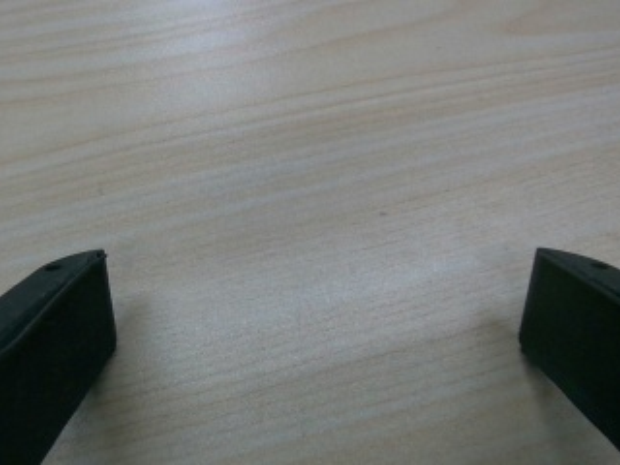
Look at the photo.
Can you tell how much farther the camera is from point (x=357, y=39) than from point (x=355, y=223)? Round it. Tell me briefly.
3 centimetres more distance.
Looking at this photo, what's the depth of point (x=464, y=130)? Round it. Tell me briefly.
Around 13 centimetres.
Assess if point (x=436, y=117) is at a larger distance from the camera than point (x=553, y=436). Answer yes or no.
Yes.
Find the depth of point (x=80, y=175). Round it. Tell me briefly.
About 11 centimetres from the camera.
